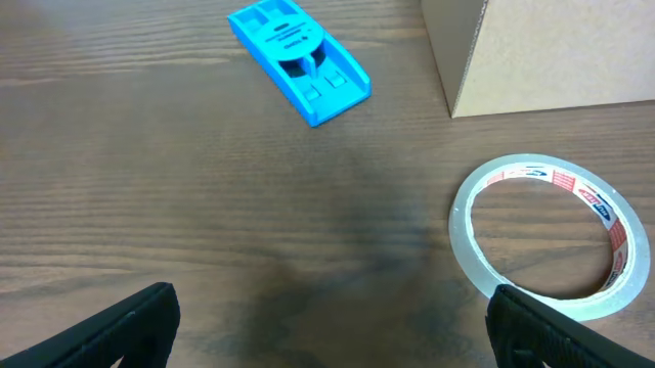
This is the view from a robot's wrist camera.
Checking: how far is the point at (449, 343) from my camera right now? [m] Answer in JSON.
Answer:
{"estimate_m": 0.161}
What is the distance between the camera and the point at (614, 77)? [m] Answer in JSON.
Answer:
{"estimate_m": 0.201}
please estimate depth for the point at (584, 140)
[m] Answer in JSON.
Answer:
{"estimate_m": 0.210}
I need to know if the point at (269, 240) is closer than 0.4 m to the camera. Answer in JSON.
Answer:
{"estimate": true}
